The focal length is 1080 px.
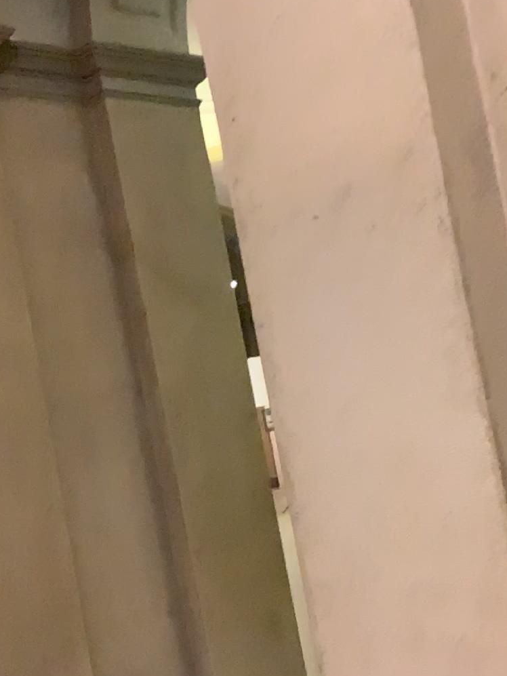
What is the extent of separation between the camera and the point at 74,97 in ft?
15.2

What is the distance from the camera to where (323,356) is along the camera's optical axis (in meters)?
2.13

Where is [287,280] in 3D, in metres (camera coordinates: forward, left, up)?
(2.19, -0.07, 0.12)

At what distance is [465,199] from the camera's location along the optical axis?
1.97 meters

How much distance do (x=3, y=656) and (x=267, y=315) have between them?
7.17ft

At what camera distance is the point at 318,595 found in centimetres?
221

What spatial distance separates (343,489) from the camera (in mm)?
2124

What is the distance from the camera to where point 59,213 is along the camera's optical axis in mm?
4491

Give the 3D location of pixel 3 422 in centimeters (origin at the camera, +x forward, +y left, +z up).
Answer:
(400, 92, -31)

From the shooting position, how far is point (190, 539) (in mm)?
4543

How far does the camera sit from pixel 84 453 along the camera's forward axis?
14.1 feet

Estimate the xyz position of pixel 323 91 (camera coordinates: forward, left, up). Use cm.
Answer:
(209, -13, 47)

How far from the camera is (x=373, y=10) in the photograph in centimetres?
199

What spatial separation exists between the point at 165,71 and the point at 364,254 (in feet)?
10.1
